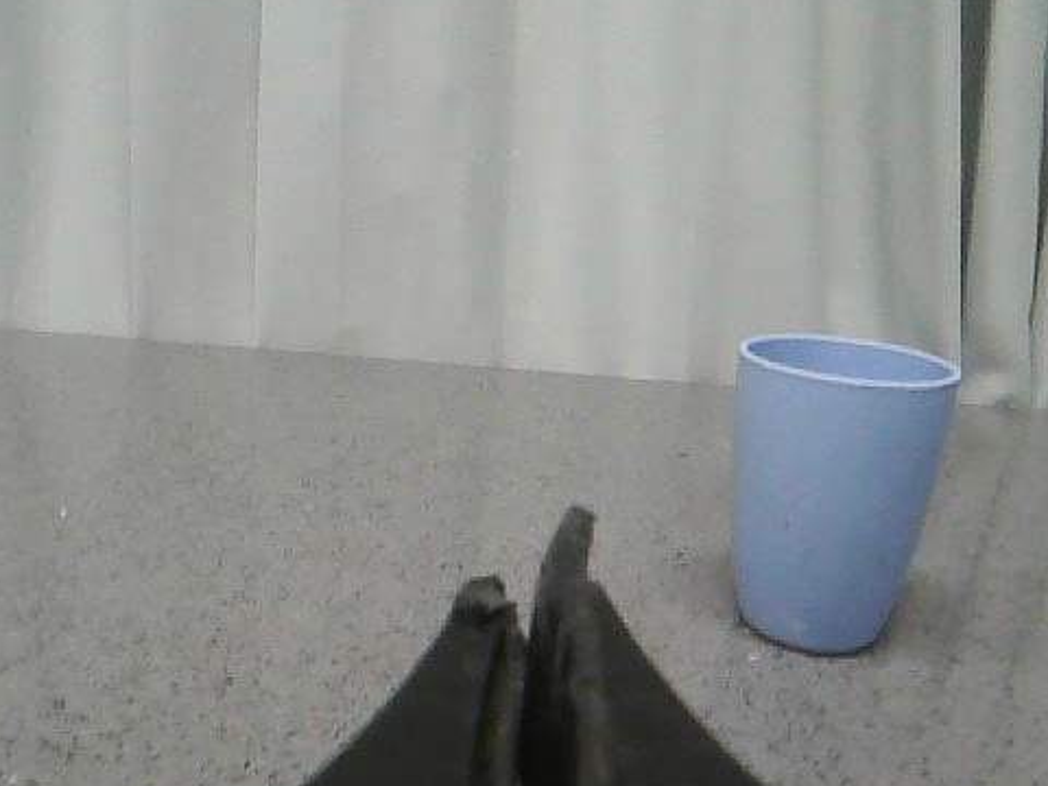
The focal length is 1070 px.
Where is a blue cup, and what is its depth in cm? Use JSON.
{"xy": [843, 418], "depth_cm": 36.0}
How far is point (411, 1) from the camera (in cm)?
72.8
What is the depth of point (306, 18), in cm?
72.9
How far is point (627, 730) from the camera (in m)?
0.09
